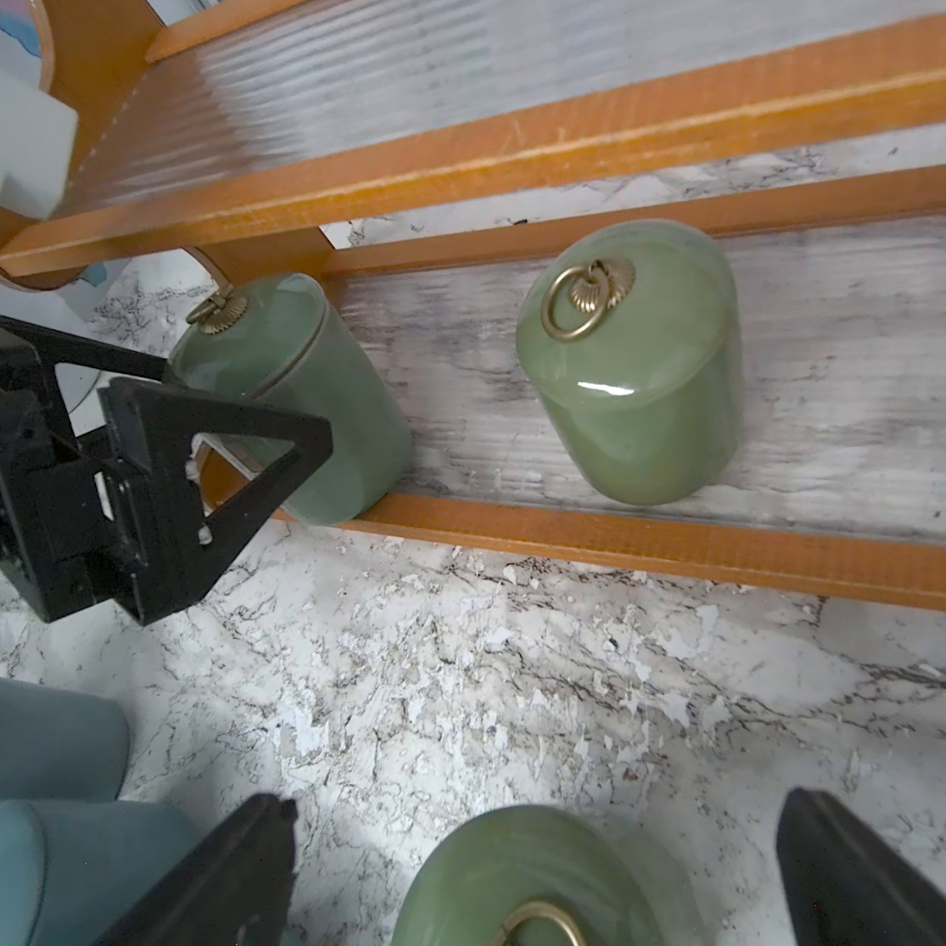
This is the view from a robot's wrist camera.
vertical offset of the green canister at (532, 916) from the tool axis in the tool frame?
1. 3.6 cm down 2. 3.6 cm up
1

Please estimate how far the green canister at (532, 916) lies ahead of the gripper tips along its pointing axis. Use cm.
0.8 cm

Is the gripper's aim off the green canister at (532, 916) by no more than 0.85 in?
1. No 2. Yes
1

